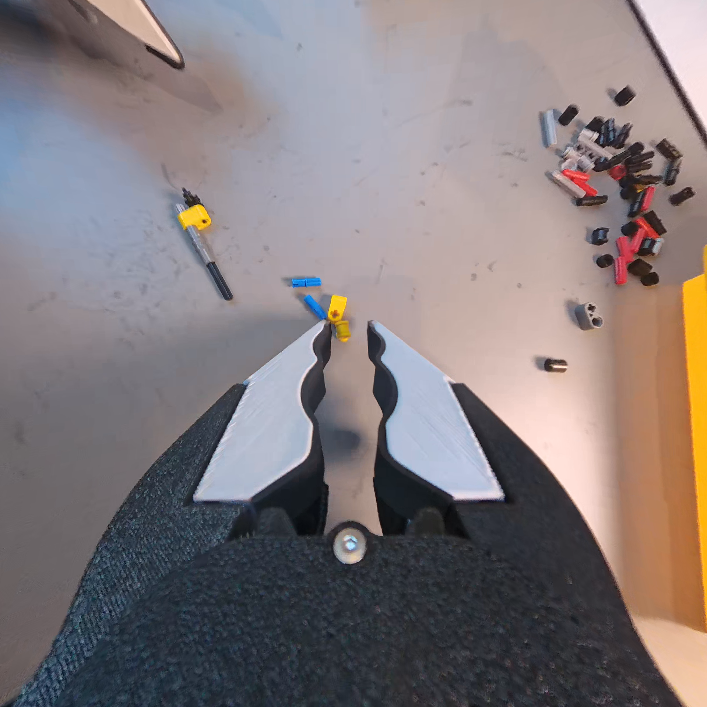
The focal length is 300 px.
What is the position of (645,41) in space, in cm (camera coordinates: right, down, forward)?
(19.7, -21.1, 20.0)

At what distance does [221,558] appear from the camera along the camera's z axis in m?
0.050

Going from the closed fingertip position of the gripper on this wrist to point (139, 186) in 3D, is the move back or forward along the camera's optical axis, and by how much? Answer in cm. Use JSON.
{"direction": "forward", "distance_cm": 1.9}

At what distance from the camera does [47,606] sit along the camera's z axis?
14.0cm

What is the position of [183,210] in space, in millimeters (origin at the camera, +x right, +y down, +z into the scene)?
(-95, -81, 167)

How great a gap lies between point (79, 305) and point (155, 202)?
0.071 meters

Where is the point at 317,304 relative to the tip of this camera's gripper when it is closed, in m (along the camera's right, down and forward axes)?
(-0.020, -0.012, 0.009)

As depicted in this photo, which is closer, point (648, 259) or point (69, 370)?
point (69, 370)

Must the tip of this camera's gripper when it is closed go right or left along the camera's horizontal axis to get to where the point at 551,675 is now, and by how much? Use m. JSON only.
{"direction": "right", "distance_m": 0.026}

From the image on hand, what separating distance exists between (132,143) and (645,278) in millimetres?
312

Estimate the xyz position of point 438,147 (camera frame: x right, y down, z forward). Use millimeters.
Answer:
(53, -127, 184)

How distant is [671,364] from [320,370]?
0.206 meters

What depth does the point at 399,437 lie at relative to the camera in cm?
7.7

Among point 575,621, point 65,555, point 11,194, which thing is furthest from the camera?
point 11,194

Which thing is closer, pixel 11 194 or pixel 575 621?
pixel 575 621

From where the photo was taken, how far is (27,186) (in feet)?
0.554

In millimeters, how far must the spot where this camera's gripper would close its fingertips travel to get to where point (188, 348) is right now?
91

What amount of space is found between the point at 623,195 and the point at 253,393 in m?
0.243

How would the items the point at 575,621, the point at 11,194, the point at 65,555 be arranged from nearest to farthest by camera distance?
the point at 575,621 < the point at 65,555 < the point at 11,194

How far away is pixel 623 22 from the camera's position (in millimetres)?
202

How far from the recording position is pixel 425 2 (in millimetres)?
197

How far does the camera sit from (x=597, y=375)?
6.62 inches

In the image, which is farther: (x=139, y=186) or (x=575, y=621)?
(x=139, y=186)

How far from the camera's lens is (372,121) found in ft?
0.604

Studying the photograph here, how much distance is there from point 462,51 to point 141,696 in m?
0.303

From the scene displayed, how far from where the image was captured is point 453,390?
92mm

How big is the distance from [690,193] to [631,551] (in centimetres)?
20.8
